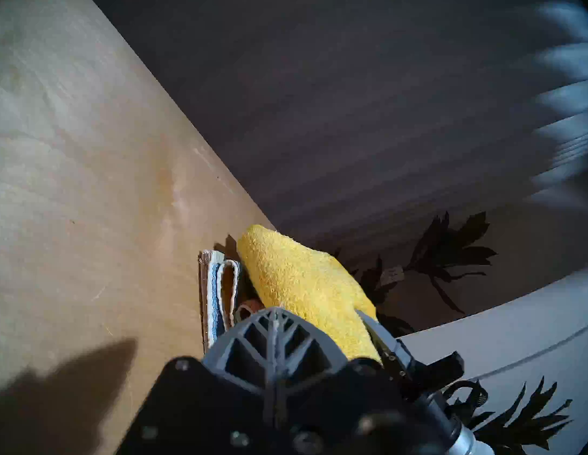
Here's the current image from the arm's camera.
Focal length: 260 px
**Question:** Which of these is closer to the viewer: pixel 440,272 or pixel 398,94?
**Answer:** pixel 398,94

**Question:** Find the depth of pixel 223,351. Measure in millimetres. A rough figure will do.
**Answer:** 85

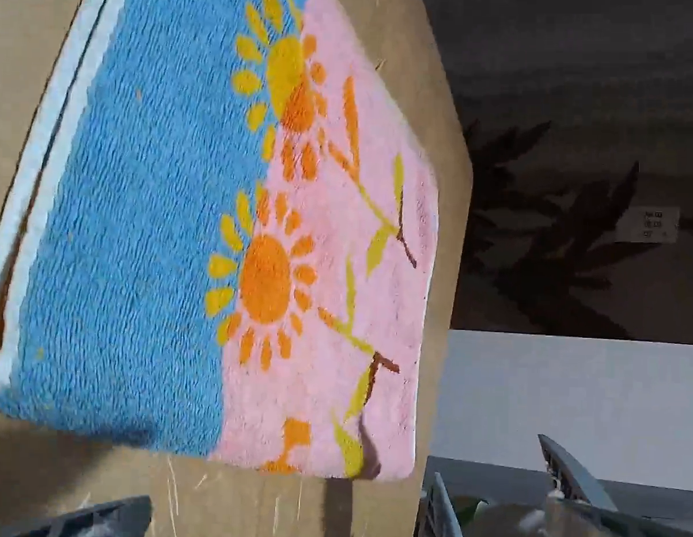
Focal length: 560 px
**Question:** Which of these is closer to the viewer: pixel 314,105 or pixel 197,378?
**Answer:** pixel 197,378

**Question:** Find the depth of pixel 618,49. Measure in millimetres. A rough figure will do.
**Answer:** 1103

